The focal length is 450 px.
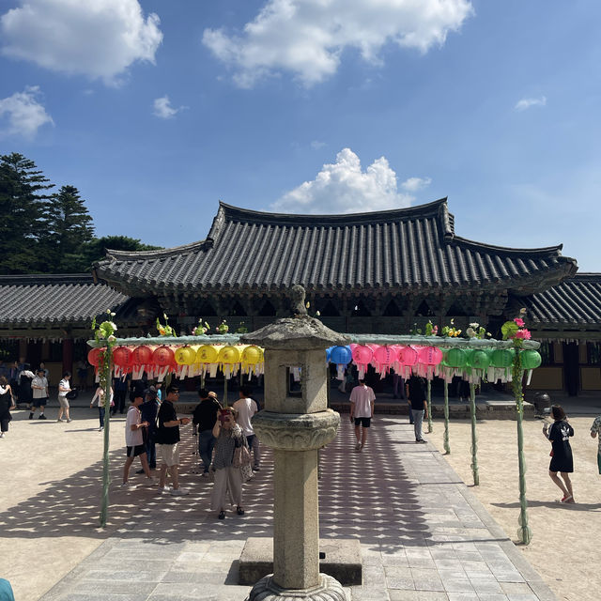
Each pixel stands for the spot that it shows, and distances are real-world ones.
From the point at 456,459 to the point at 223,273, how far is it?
1158 cm

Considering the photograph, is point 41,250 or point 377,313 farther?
point 41,250

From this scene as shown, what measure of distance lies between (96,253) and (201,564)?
3992 centimetres

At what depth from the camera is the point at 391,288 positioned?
680 inches

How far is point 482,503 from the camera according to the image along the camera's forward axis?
26.5ft

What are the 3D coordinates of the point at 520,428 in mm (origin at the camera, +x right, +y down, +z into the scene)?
(3474, 2022, 7059)

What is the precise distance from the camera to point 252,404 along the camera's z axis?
9336 mm

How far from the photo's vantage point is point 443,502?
313 inches

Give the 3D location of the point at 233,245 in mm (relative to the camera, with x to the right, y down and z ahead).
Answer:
(-3187, -2607, 21234)

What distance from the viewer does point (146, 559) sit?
19.0ft

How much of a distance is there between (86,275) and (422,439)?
20.2m

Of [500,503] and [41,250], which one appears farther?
[41,250]

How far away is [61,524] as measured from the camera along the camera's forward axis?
7.21 meters

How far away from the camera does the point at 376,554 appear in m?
5.97

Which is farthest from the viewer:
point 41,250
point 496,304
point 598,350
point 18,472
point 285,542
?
point 41,250

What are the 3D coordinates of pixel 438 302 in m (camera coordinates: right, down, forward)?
(5.58, 0.10, 18.14)

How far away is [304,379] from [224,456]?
135 inches

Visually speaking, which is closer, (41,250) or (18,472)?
(18,472)

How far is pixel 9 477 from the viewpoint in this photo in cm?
977

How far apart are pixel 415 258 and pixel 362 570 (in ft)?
50.3

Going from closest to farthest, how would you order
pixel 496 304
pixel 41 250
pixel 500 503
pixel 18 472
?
pixel 500 503, pixel 18 472, pixel 496 304, pixel 41 250

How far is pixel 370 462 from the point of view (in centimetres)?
1060

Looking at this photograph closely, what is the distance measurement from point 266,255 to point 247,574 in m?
15.9
